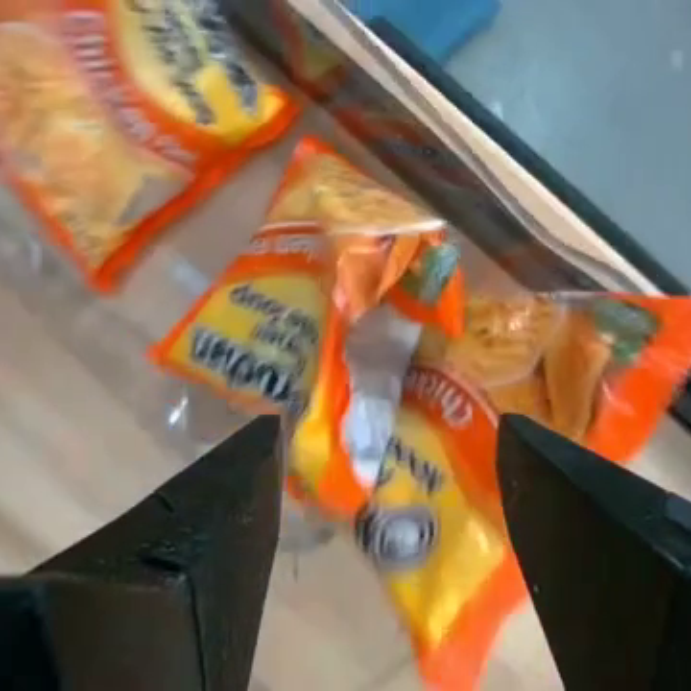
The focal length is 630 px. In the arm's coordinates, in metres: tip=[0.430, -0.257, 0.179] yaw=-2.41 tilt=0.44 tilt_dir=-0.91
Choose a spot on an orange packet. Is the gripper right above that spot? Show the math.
Orange packet: pixel (350, 386)
Where the gripper would land: (374, 427)
Gap right in the picture ~ -0.006 m
Gap up in the picture ~ 0.011 m
Picture right, in the arm's axes = (cos(yaw), sin(yaw)) = (cos(-2.41), sin(-2.41)) = (-0.744, -0.668)
Picture up, in the arm's axes = (-sin(yaw), cos(yaw)) = (0.668, -0.744)
Move = gap right * picture right + gap up * picture up = -0.006 * (-0.744, -0.668) + 0.011 * (0.668, -0.744) = (0.012, -0.004) m
Goal = tip + move = (0.430, -0.257) + (0.012, -0.004) = (0.442, -0.261) m
Length of the move = sqrt(0.012**2 + (-0.004)**2) = 0.013 m
Lined up (within 0.02 m)? 0.013 < 0.02, so yes
